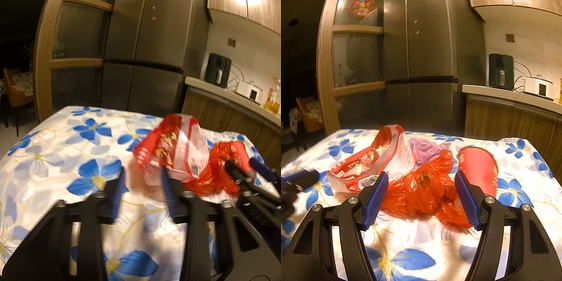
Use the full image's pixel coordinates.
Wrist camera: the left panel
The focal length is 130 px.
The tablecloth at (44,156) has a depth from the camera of 19.6 centimetres.
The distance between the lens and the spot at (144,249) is 10.7 centimetres.
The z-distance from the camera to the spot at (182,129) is 22.1 centimetres.
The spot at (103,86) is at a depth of 111.0 centimetres.
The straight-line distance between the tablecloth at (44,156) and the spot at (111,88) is 99.5 centimetres.
